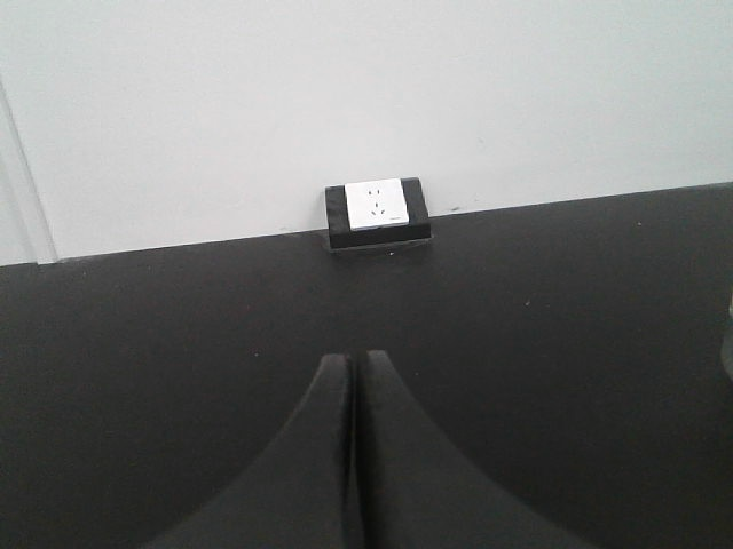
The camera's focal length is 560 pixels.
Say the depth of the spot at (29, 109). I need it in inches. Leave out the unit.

30.7

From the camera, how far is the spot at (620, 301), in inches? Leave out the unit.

23.4

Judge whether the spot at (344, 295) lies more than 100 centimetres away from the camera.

no

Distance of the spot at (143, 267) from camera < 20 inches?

no

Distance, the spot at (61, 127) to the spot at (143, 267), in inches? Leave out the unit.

8.8

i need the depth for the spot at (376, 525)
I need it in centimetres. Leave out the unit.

8.3

